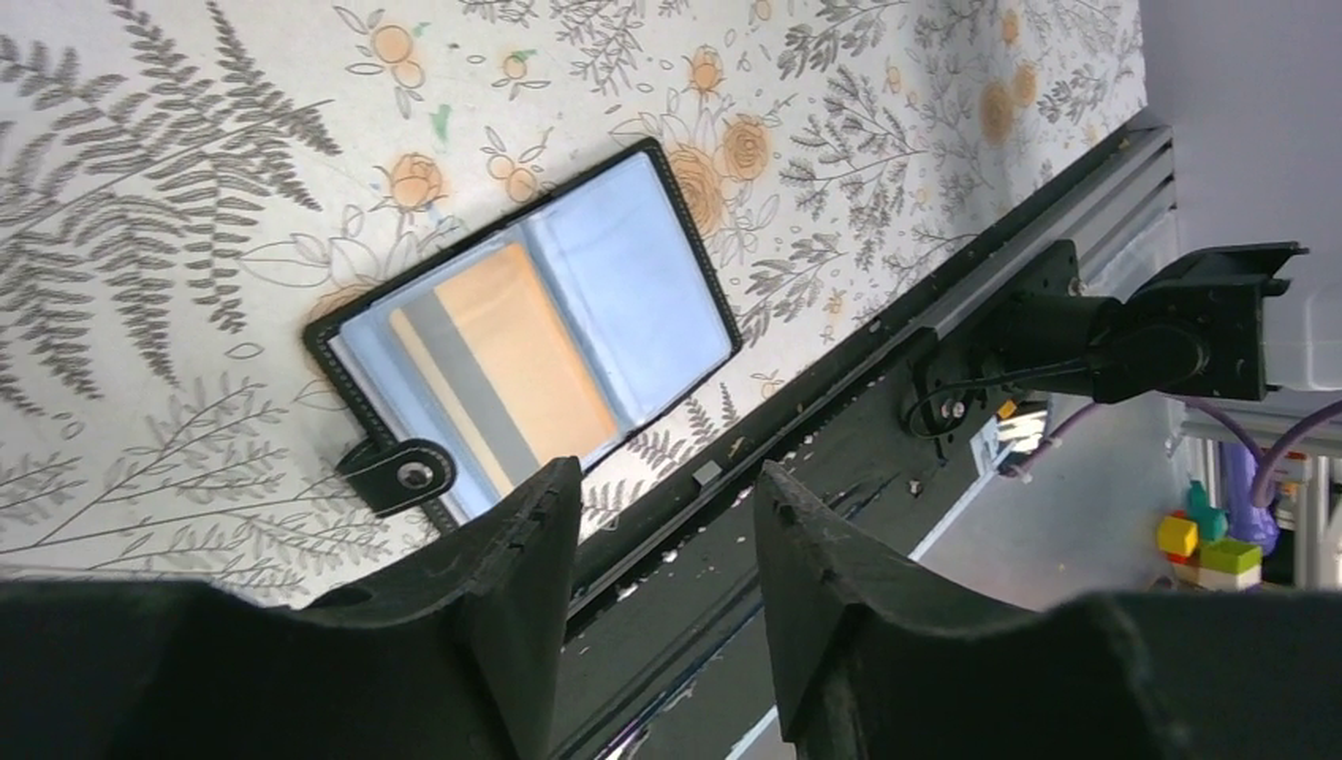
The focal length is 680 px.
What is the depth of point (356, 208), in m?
0.221
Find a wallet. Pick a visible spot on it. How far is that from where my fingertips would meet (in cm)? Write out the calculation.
Where the fingertips would meet: pixel (664, 473), depth ≈ 14.9 cm
Wallet: pixel (510, 357), depth ≈ 24.9 cm
Ahead = object depth - fingertip depth = 24.9 - 14.9 = 10.0 cm
Right of the fingertips ≈ -5.8 cm
Down from the fingertips ≈ -3.0 cm
Distance = sqrt(ahead^2 + right^2 + down^2) = sqrt(10.0^2 + (-5.8)^2 + (-3.0)^2) = 11.9 cm
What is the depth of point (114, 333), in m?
0.188
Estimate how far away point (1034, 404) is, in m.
0.495
